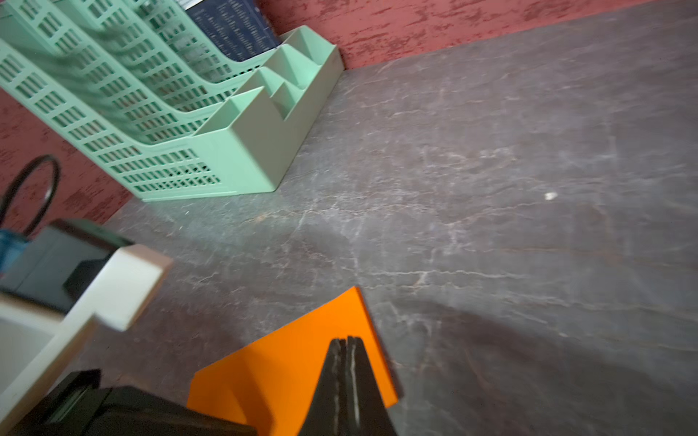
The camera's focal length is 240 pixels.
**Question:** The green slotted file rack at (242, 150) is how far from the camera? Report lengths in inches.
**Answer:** Estimated at 10.7 inches.

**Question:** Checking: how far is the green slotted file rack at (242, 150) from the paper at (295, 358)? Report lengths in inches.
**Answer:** Around 8.0 inches.

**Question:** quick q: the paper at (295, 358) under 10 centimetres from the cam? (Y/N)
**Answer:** N

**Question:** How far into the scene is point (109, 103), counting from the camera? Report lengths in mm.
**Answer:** 404 millimetres from the camera.

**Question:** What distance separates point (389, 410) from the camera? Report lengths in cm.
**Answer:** 13.5 centimetres from the camera.

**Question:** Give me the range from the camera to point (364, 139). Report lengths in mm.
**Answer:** It's roughly 311 millimetres from the lens.

